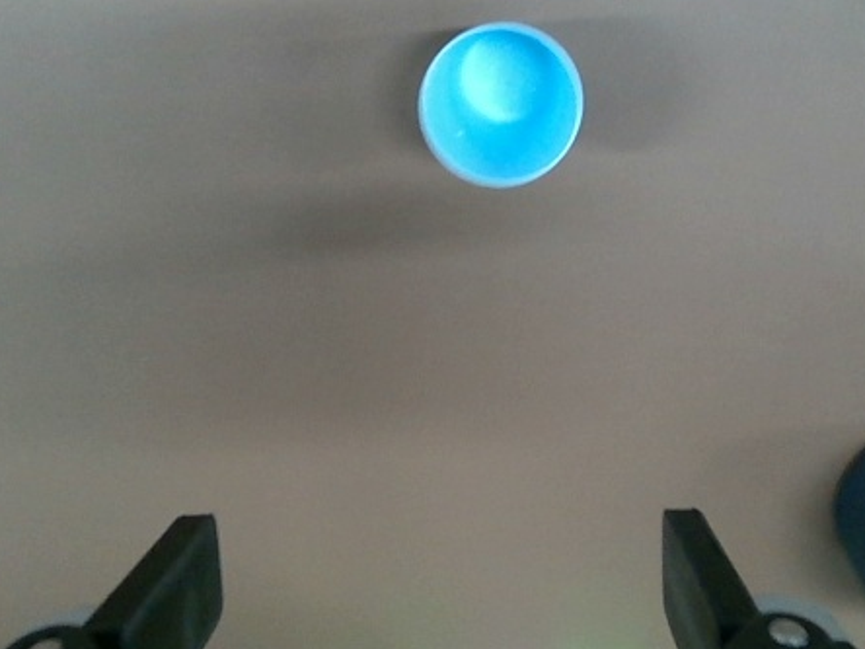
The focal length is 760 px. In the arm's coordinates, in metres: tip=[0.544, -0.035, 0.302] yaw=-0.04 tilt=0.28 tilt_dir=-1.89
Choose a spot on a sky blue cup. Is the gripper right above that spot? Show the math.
Sky blue cup: at (499, 92)
Going straight down, the gripper lands at: (503, 192)
Gap right in the image ≈ -0.005 m
Gap up in the image ≈ 0.037 m
Image right, in the arm's axes = (cos(yaw), sin(yaw)) = (cos(-0.04), sin(-0.04)) = (0.999, -0.040)
Image up, in the arm's axes = (-sin(yaw), cos(yaw)) = (0.040, 0.999)
Move = gap right × image right + gap up × image up = -0.005 × (0.999, -0.040) + 0.037 × (0.040, 0.999) = (-0.004, 0.037) m
Target = tip + move = (0.544, -0.035) + (-0.004, 0.037) = (0.540, 0.002) m
Distance to move = √((-0.004)² + 0.037²) = 0.037 m
Lined up (within 0.02 m)? 0.037 ≥ 0.02, so no
